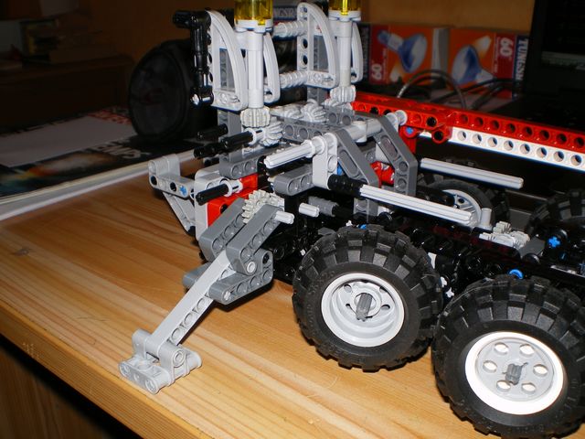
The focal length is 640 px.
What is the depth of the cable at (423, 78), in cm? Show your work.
Endpoints: (396, 94), (467, 106)
Actual span: about 7.3 cm
Span in pixels = sqrt((467 - 396)^2 + (106 - 94)^2) = 72 px
Depth = focal length * actual span / span in pixels = 640 * 7.3 / 72 = 64.9 cm
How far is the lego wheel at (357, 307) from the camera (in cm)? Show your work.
Endpoints: (292, 298), (442, 298)
Actual span: about 6.0 cm
Span in pixels = 442 - 292 = 150 px
Depth = focal length * actual span / span in pixels = 640 * 6.0 / 150 = 25.6 cm
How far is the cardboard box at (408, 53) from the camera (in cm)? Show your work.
Endpoints: (369, 53), (448, 53)
Actual span: about 9.7 cm
Span in pixels = 448 - 369 = 79 px
Depth = focal length * actual span / span in pixels = 640 * 9.7 / 79 = 78.6 cm
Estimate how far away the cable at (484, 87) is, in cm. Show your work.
Endpoints: (434, 98), (518, 91)
Actual span: about 8.9 cm
Span in pixels = sqrt((518 - 434)^2 + (98 - 91)^2) = 84 px
Depth = focal length * actual span / span in pixels = 640 * 8.9 / 84 = 67.8 cm
